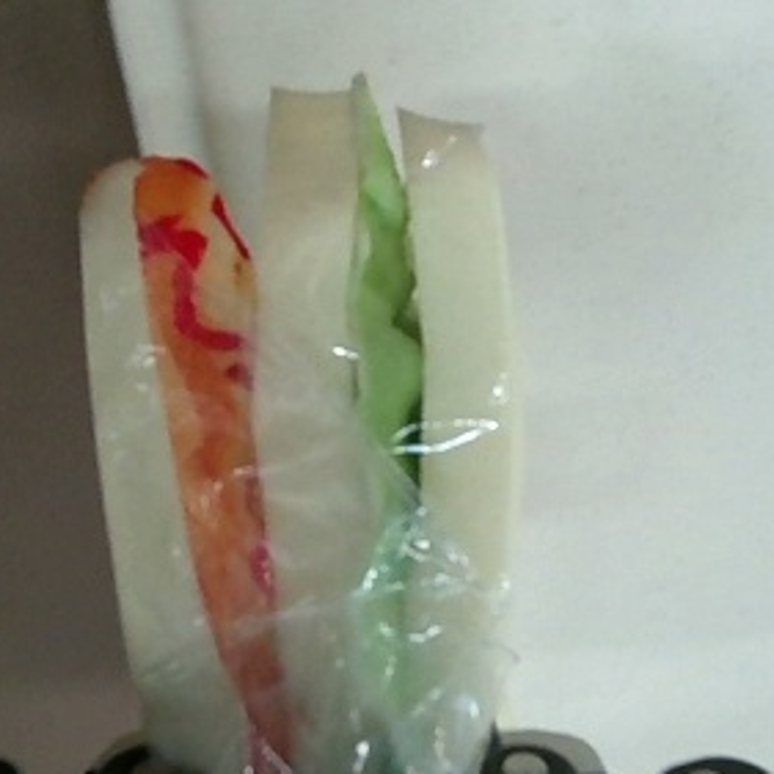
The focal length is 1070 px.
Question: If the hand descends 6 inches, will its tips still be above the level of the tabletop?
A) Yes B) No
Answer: B

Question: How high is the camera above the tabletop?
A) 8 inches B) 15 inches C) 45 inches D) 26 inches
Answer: A

